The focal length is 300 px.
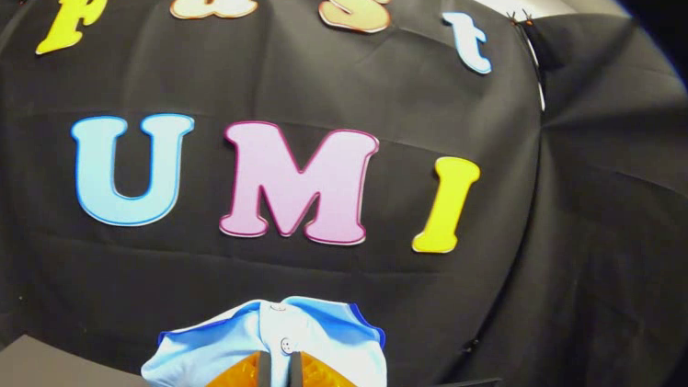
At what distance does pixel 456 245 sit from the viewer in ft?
2.658

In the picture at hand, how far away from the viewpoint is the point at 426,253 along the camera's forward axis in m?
0.789

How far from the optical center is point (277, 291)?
27.75 inches

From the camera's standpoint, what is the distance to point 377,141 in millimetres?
727

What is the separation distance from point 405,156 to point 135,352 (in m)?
1.003

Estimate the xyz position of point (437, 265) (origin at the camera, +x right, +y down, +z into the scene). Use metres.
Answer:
(0.270, 0.220, 0.802)

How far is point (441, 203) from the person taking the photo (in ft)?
2.570

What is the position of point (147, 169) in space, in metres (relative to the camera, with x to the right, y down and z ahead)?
(-0.452, -0.079, 0.599)

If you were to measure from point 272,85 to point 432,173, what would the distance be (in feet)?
1.531

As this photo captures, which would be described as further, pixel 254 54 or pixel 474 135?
pixel 474 135

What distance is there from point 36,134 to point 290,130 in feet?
2.395

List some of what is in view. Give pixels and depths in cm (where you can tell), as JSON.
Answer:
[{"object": "black cloth wall", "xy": [259, 273], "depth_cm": 69.0}, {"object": "light blue garment", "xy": [269, 342]}]

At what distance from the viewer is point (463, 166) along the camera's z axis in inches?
31.08

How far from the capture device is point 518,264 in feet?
2.867

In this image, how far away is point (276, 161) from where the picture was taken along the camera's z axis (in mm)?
675

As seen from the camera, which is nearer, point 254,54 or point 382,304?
point 254,54

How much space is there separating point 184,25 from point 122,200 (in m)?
0.548

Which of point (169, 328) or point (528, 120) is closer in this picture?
point (169, 328)
